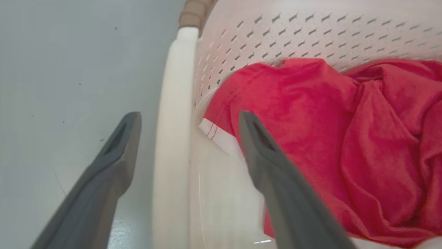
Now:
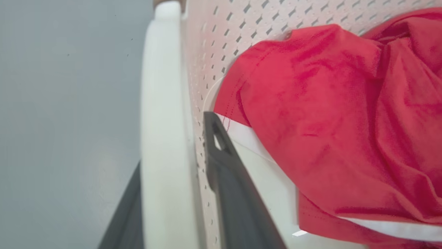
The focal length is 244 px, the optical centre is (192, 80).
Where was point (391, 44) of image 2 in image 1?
[365, 84]
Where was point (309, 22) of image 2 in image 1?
[300, 54]
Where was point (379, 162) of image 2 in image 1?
[340, 183]
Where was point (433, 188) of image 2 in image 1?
[381, 211]
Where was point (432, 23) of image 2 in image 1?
[402, 72]
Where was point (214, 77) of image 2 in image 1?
[209, 87]
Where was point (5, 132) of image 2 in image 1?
[12, 105]
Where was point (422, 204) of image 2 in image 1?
[370, 224]
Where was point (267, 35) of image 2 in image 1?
[262, 58]
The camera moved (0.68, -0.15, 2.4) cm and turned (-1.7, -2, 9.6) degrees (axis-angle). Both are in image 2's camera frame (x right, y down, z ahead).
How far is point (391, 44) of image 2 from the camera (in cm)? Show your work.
Same point in image 1: (365, 84)
Lens distortion: too large to triangulate
Depth by eye ≈ 16.3 cm
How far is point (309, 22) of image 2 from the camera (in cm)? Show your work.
Same point in image 1: (300, 54)
Lens distortion: small
Without the rotation = (300, 54) rotated by (1.7, 2, -9.6) degrees = (304, 27)
Disparity in x = 304 − 309 = -5 px, too small to triangulate
Depth by eye ≈ 16.8 cm
